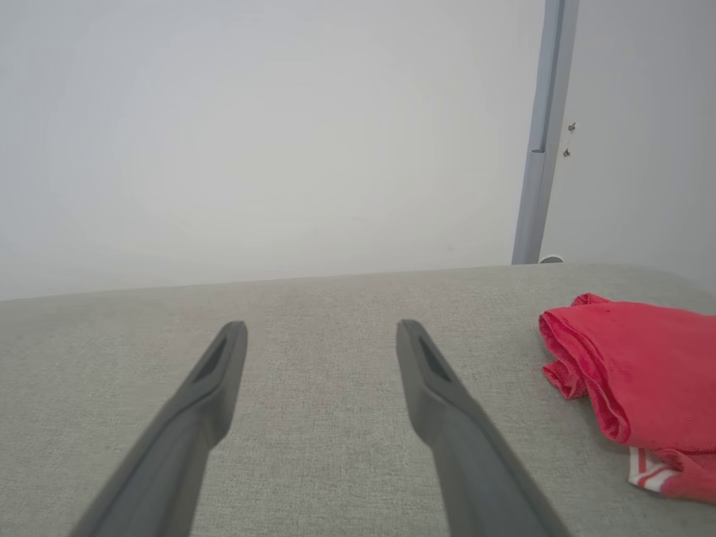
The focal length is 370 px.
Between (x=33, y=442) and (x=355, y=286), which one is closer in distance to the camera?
(x=33, y=442)

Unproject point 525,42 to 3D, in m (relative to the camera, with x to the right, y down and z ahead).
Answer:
(0.229, -0.311, 0.526)

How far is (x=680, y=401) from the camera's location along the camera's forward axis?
241 mm

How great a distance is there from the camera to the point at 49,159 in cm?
56.8

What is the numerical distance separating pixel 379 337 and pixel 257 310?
0.488 ft

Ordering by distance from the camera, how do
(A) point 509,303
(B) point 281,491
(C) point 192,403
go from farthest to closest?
(A) point 509,303 > (B) point 281,491 > (C) point 192,403

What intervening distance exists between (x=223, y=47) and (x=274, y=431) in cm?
52.1

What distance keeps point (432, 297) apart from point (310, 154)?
32.0 centimetres

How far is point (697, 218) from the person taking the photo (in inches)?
25.95

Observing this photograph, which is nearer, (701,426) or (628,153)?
(701,426)

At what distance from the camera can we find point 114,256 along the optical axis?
0.663 meters

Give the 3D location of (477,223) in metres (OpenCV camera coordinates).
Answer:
(0.204, -0.078, 0.663)

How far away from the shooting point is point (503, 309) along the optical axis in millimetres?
395

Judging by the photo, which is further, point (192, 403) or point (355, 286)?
point (355, 286)

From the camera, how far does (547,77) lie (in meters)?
0.548

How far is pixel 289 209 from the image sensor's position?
0.637 metres

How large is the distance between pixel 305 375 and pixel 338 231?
383 mm

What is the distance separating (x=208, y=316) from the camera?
40.8 centimetres

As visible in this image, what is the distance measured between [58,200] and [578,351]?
2.612 feet

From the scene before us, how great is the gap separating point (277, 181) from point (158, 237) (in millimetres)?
256

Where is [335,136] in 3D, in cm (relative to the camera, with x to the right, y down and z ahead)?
(-3.5, -20.9, 58.1)

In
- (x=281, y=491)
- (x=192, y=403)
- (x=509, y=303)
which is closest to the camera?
(x=192, y=403)

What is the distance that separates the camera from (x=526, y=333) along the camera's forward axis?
0.359m
